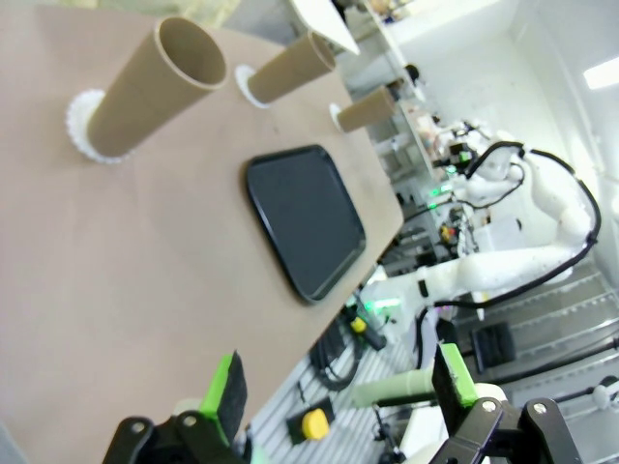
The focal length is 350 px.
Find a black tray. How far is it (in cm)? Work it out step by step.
Position in the image: (300, 197)
Opposite edges: (278, 153), (338, 279)
Span in pixels = sqrt((338 - 278)^2 + (279 - 153)^2) = 140 px
Actual span: about 26.2 cm
Depth = focal length * actual span / span in pixels = 350 * 26.2 / 140 = 65.5 cm
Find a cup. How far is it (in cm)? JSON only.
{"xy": [175, 82], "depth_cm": 25.6}
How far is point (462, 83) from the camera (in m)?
4.26
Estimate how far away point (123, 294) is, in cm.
31.7
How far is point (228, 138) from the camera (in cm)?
53.4
